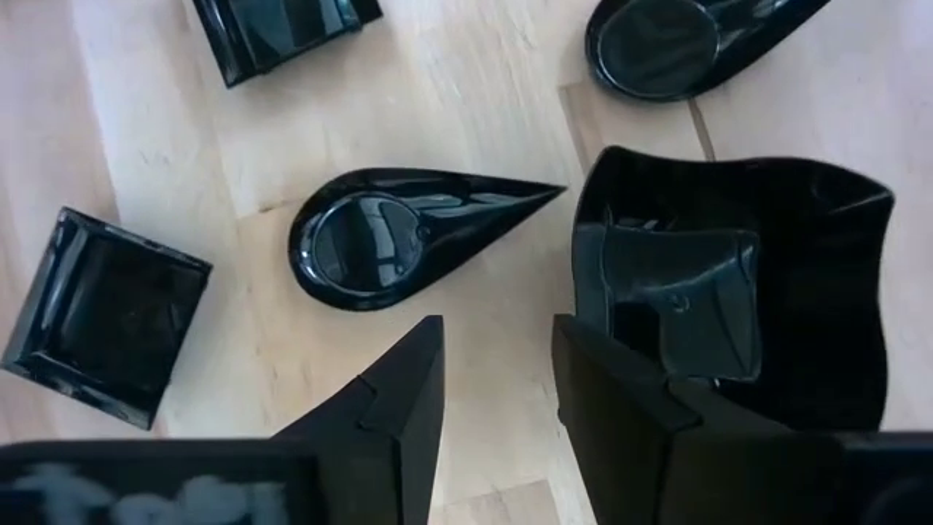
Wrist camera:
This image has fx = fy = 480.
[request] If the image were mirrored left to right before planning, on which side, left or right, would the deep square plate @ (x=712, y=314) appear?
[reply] left
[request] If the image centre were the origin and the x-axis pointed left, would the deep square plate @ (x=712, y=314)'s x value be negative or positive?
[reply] negative
